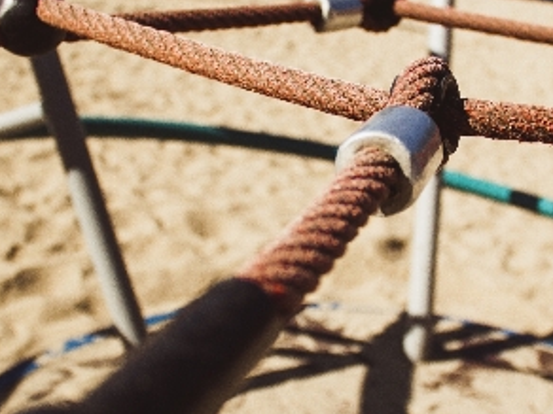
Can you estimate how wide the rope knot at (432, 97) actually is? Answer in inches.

Close to 1.2 inches.

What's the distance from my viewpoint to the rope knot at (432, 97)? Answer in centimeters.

About 35.8 centimeters.

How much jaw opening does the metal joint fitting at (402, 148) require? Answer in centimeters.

The metal joint fitting at (402, 148): about 3.4 centimeters.

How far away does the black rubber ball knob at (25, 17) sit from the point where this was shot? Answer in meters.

It's 0.480 meters away.

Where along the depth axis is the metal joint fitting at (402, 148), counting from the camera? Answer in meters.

Its depth is about 0.316 meters.

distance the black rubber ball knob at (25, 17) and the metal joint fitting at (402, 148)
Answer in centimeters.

About 28.0 centimeters.

